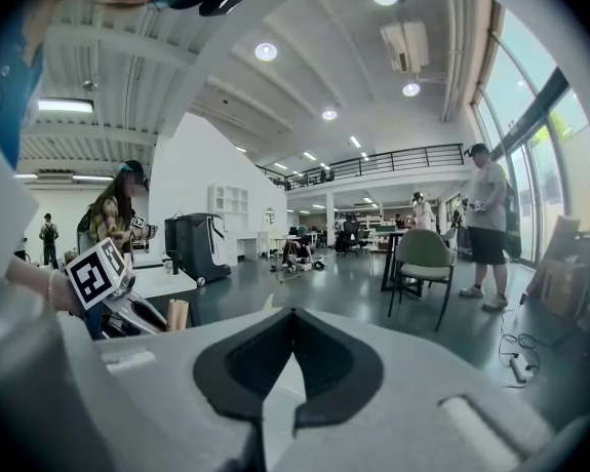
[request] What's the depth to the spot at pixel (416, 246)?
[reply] Somewhere near 0.97 metres.
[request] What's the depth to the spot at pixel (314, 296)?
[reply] Somewhere near 1.78 metres.
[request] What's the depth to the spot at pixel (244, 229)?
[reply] Somewhere near 3.99 metres.
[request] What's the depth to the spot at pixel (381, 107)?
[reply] Somewhere near 4.65 metres.
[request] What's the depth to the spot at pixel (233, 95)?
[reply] Somewhere near 4.34 metres.
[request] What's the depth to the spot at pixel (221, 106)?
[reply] Somewhere near 4.74 metres.
